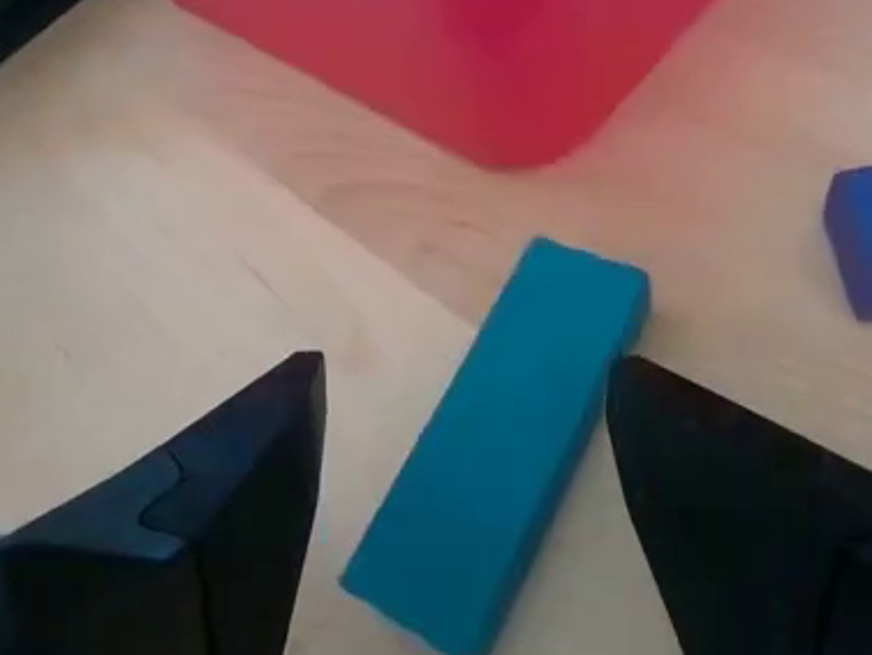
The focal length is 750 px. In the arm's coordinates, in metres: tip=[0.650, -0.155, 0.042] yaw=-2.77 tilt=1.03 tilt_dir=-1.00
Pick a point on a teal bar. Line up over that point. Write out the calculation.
Teal bar: pixel (498, 447)
Going straight down, the gripper lands at: (505, 449)
Error right in the image ≈ -0.002 m
Error up in the image ≈ 0.001 m
Image right, in the arm's axes = (cos(yaw), sin(yaw)) = (cos(-2.77), sin(-2.77)) = (-0.932, -0.363)
Image up, in the arm's axes = (-sin(yaw), cos(yaw)) = (0.363, -0.932)
Move = error right * image right + error up * image up = -0.002 * (-0.932, -0.363) + 0.001 * (0.363, -0.932) = (0.002, 0.000) m
Target = tip + move = (0.650, -0.155) + (0.002, 0.000) = (0.652, -0.155) m
Distance to move = sqrt(0.002^2 + 0.000^2) = 0.002 m
Lined up before the move (within 0.02 m)? 0.002 < 0.02, so yes
